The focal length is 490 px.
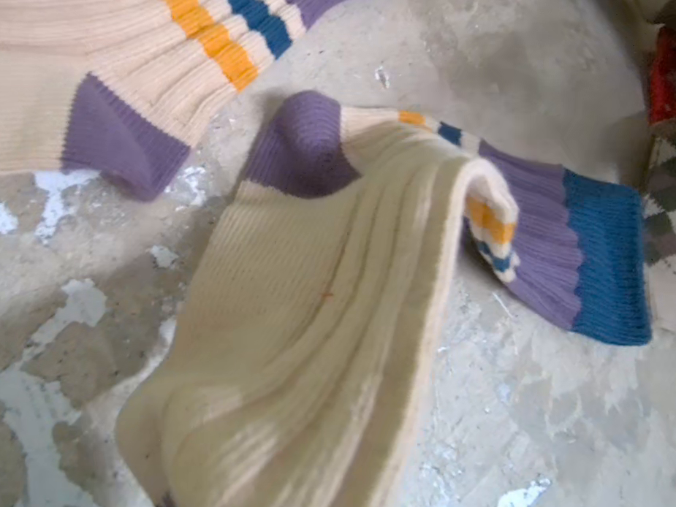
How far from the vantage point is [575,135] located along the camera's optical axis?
0.946ft

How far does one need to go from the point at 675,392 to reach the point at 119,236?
0.877 feet

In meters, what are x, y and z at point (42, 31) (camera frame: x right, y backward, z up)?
(-0.090, -0.131, 0.064)

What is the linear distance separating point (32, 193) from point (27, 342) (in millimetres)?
40

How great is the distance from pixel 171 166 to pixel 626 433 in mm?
222

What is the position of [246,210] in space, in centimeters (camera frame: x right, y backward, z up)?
(-3.0, -15.5, 1.3)

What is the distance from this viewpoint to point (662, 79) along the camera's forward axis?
341 mm

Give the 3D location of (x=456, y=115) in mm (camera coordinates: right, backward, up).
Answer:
(51, -240, 61)

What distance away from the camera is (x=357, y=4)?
22.4 cm

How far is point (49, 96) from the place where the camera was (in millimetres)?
130

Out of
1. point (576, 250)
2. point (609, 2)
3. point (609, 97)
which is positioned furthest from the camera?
point (609, 2)

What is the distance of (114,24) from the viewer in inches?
5.75

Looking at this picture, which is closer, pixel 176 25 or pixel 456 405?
pixel 176 25

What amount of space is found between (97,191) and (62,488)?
7.8 centimetres

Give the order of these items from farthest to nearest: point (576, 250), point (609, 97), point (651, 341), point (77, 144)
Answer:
point (609, 97) > point (651, 341) > point (576, 250) > point (77, 144)

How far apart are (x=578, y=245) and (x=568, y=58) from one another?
11.4 cm

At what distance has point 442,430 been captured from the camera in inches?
7.62

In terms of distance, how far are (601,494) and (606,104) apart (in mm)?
193

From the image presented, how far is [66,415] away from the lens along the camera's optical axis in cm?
12.1

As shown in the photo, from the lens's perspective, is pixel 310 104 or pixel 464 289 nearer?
pixel 310 104

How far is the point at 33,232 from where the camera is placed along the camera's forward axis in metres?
0.125

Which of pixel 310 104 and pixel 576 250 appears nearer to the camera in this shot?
pixel 310 104

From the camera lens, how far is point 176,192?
0.506ft
